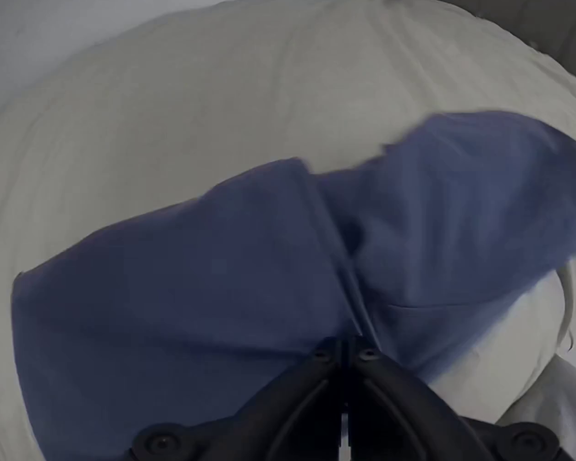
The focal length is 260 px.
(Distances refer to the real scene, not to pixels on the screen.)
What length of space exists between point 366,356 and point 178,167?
18.0 centimetres

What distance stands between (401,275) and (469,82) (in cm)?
29.8

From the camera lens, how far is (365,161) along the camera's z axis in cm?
17.5

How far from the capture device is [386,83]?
23.5 cm

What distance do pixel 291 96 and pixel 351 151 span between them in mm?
93

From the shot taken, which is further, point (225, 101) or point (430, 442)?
point (225, 101)

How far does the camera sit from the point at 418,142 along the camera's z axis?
0.166 metres

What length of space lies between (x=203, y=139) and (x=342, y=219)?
0.135 metres

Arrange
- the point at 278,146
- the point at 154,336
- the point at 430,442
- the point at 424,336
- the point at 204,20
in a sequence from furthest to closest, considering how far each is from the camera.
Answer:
the point at 204,20, the point at 278,146, the point at 154,336, the point at 424,336, the point at 430,442

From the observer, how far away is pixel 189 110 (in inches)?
8.97

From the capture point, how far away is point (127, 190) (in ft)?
0.600

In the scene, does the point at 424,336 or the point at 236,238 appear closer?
the point at 424,336

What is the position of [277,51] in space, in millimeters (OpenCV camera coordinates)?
(-25, -227, 286)

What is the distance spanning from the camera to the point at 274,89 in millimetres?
234

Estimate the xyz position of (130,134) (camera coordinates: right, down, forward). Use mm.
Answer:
(-157, -90, 219)

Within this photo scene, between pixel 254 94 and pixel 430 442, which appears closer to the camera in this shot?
pixel 430 442

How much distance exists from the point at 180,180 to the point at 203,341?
0.111 m

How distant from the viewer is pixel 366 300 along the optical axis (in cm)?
13.2

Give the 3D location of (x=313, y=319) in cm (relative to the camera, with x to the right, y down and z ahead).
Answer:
(1.2, 4.5, 12.6)

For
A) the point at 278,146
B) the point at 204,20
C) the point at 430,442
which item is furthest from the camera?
the point at 204,20

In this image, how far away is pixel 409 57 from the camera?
27.3cm

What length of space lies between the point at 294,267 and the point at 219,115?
160 mm

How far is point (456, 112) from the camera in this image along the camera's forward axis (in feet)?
0.656
